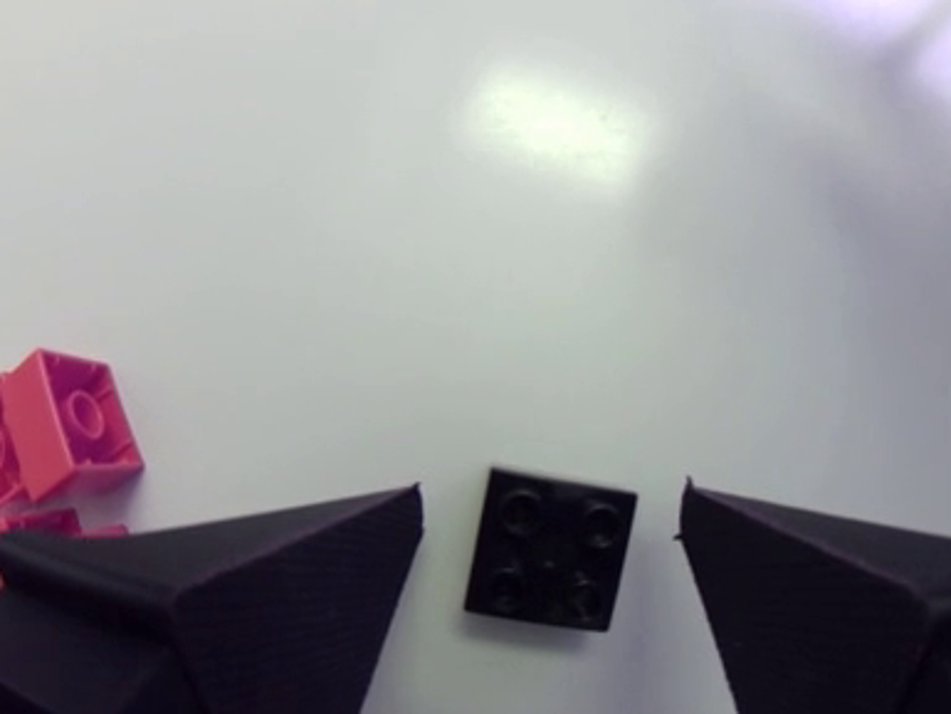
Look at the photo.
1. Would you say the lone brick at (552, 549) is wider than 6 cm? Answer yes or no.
no
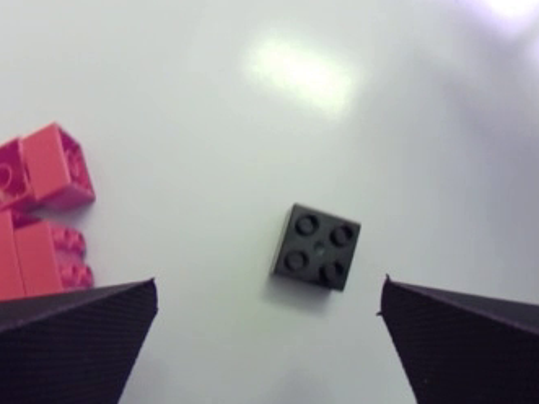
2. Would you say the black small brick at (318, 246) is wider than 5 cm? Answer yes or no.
no
